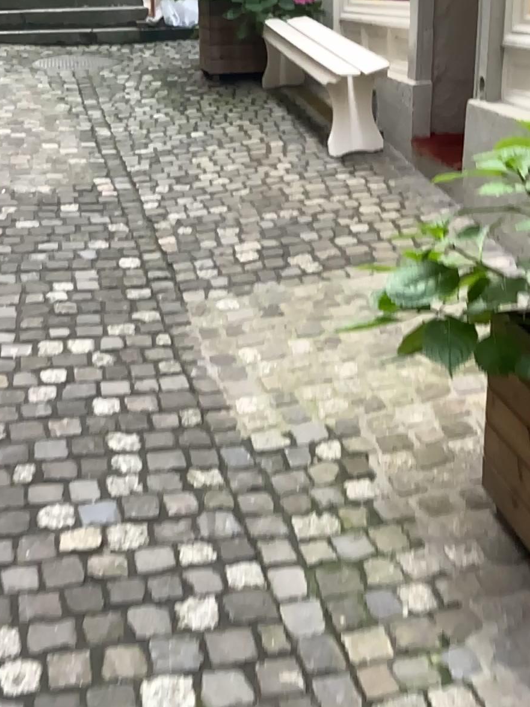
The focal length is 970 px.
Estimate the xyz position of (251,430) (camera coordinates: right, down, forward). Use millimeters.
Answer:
(-38, 220, 2776)

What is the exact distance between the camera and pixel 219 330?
3338 millimetres

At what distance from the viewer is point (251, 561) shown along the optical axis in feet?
7.44

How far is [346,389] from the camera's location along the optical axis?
2976mm

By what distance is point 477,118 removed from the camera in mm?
3988

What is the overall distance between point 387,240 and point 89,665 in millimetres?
2500

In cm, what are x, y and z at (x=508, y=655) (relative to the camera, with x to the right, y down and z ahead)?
(49, 61, 197)

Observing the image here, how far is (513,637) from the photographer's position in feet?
6.59

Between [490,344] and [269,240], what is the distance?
206 cm

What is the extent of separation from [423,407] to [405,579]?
0.78m

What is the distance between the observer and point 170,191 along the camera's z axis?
4621 mm

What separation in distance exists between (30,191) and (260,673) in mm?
3129

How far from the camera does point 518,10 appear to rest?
12.5ft

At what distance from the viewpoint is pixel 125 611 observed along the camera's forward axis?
2.10m

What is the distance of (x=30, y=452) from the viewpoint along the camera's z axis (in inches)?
103

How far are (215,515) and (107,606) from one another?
0.41 meters

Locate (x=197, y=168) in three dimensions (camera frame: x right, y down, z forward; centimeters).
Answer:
(-35, -95, 495)
